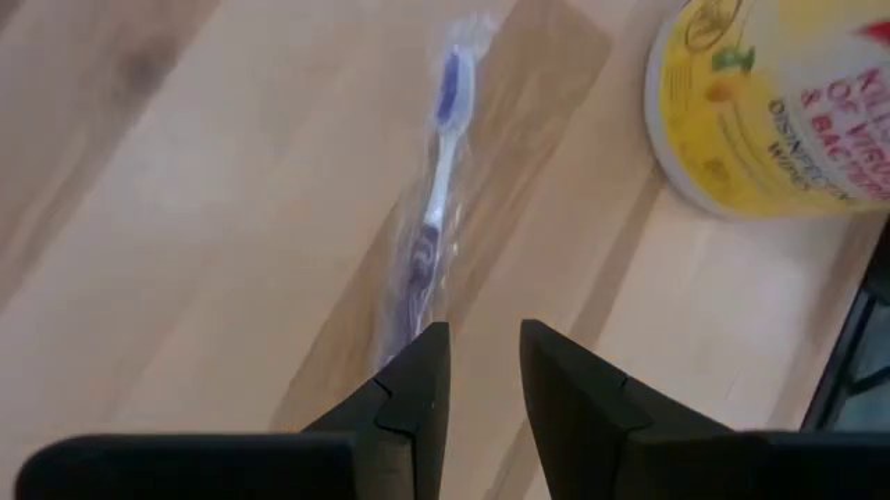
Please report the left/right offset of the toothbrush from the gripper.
0.6 centimetres left

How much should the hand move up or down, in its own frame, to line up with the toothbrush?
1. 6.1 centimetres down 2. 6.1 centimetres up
2. 6.1 centimetres up

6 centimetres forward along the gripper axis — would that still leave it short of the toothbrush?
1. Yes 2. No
1. Yes

